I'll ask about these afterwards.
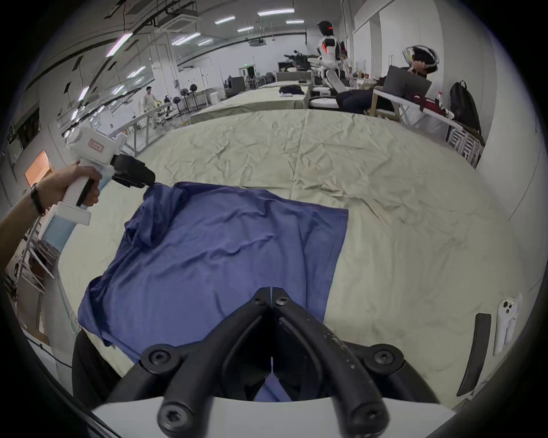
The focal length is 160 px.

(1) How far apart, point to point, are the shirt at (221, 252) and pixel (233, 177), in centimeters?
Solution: It's about 20.4 centimeters.
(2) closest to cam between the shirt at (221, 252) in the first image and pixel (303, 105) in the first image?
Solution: The shirt at (221, 252) in the first image, by the look of it.
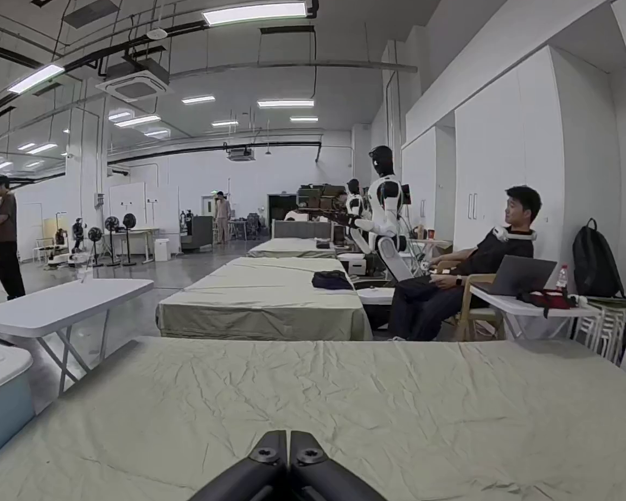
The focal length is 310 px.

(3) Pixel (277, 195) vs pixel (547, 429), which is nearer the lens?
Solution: Pixel (547, 429) is nearer the lens.
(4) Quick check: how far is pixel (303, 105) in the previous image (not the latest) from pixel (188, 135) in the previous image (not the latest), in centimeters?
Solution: Estimated: 93.3 centimeters.
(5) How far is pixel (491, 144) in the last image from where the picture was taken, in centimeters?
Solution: Somewhere near 249.7 centimeters.
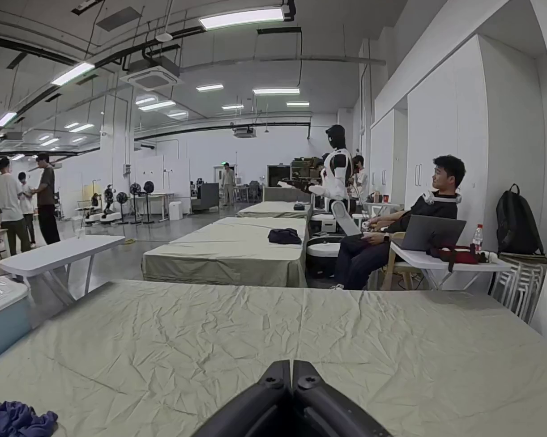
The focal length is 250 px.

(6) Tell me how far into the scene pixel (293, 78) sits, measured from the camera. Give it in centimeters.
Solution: The camera is 720.4 centimeters from pixel (293, 78).
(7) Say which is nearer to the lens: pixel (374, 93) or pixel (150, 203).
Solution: That's pixel (374, 93).
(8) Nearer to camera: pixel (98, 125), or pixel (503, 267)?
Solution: The nearer one is pixel (503, 267).
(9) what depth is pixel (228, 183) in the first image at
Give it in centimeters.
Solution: Estimated at 36.1 centimeters.
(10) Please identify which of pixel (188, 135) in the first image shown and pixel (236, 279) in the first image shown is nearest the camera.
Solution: Pixel (236, 279) in the first image shown is nearer the lens.
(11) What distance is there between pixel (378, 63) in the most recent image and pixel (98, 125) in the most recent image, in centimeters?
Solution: My estimate is 873.3 centimeters.
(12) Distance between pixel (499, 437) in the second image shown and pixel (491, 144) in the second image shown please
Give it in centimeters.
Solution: My estimate is 271.0 centimeters.
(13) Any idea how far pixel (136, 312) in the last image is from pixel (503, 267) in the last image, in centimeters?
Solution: Around 171.2 centimeters.
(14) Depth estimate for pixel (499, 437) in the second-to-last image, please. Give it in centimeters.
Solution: Pixel (499, 437) in the second-to-last image sits about 54.4 centimeters away.
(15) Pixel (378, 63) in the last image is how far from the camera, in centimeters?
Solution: About 525.1 centimeters.
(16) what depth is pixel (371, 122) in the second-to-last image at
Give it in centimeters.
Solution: Roughly 842.2 centimeters.
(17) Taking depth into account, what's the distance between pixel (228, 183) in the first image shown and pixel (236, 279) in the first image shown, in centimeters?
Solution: Around 23.0 centimeters, point to point.
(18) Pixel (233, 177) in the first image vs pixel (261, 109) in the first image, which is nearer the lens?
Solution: Pixel (233, 177) in the first image sits closer.
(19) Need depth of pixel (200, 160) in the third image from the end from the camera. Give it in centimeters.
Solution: About 46.7 centimeters.
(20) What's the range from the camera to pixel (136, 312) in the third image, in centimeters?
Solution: 86.5 centimeters from the camera.
